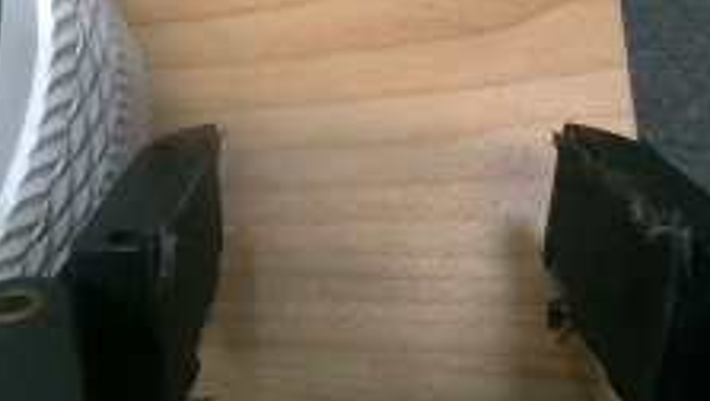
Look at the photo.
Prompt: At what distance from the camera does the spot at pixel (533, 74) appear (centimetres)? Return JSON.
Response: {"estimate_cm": 12.7}

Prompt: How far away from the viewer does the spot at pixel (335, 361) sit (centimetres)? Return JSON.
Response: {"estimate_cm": 10.4}

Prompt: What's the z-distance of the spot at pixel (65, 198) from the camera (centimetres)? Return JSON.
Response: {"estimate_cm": 8.0}

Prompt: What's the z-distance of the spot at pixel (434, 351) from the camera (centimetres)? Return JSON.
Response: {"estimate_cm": 10.5}

